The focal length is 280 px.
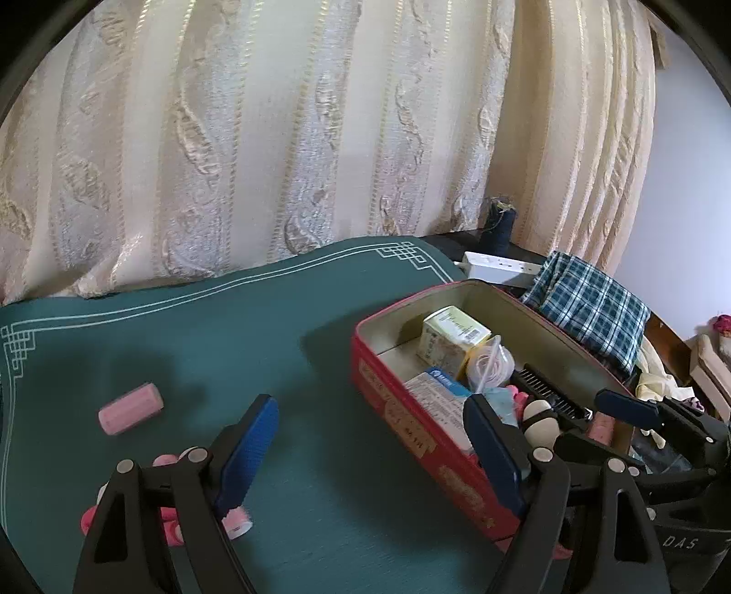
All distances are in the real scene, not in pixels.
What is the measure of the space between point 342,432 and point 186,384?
0.163 metres

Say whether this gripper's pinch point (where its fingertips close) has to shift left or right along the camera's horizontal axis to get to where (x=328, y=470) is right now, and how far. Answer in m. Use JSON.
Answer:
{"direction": "left", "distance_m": 0.031}

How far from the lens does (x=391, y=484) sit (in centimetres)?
18.5

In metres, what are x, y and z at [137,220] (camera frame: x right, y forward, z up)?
(-0.285, 0.242, 0.124)

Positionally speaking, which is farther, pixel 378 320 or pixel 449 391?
pixel 378 320

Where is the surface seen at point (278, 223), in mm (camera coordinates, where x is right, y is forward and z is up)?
(-122, 346, 129)

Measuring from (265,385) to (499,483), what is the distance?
0.222m

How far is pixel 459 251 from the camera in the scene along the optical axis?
1.600 feet

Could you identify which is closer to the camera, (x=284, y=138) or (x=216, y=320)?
(x=284, y=138)

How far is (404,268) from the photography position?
0.399 meters

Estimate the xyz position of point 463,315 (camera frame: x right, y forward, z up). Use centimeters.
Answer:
(9.2, 26.7, 0.5)

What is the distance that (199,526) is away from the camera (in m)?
0.043

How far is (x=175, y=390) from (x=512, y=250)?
60.0 cm

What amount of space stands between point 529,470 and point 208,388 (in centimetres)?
26.3

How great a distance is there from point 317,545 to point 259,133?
0.372 m

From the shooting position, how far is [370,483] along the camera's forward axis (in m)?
0.185

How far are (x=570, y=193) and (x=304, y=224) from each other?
51.8 centimetres

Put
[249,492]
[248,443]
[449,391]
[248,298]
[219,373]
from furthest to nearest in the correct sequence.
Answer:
[248,298] > [219,373] > [449,391] > [249,492] > [248,443]

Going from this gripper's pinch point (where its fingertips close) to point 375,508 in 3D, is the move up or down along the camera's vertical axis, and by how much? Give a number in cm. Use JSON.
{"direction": "down", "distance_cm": 9.9}

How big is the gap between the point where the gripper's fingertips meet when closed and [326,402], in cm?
11.9

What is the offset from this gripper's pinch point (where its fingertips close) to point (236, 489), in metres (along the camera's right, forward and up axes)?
(-0.040, -0.063, -0.016)

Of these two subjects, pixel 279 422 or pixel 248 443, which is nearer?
pixel 248 443

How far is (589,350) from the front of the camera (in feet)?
0.930

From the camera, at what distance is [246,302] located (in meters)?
0.332

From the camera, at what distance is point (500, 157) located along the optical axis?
1.540 ft

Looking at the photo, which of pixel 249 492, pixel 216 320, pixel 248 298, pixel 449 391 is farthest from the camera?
pixel 248 298

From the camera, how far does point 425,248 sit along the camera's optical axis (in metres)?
0.447
